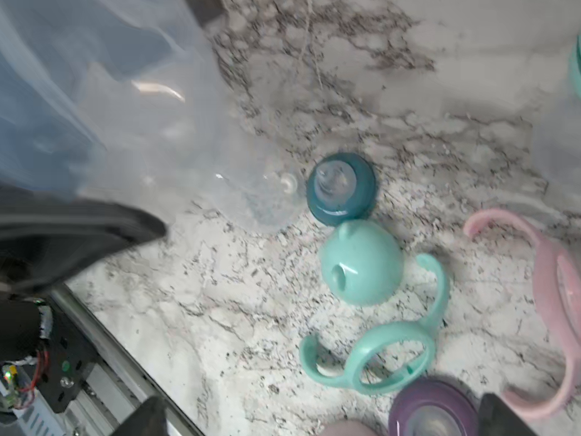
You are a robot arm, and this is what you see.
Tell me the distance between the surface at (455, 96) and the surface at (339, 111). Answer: Somewhere around 11.3cm.
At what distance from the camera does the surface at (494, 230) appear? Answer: 29.2cm or so.
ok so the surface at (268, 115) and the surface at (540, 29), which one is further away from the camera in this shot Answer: That's the surface at (268, 115).
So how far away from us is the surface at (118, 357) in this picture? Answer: Estimated at 42.4cm.
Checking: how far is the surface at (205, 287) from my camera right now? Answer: 39.7cm from the camera.
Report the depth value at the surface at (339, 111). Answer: It's about 37.9cm away.
